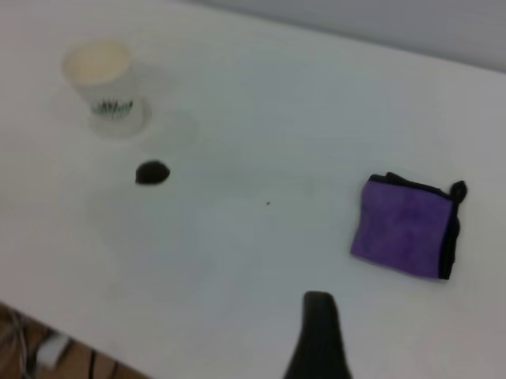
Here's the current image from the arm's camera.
how wide is the stain seen at (152, 173), more than 110 millimetres?
A: No
B: Yes

A

how wide would u say the rag seen at (405, 227) is
A: 111 millimetres
B: 184 millimetres

A

Which is the more distant of the rag seen at (405, 227) and the stain seen at (152, 173)?
A: the stain
B: the rag

A

For the log: distance between the cup seen at (105, 86) and the rag seen at (405, 227)?
A: 200 millimetres
B: 784 millimetres
C: 396 millimetres

C

Camera distance of the cup seen at (105, 86)?
A: 3563 millimetres
B: 1077 millimetres
C: 1959 millimetres
D: 592 millimetres

D

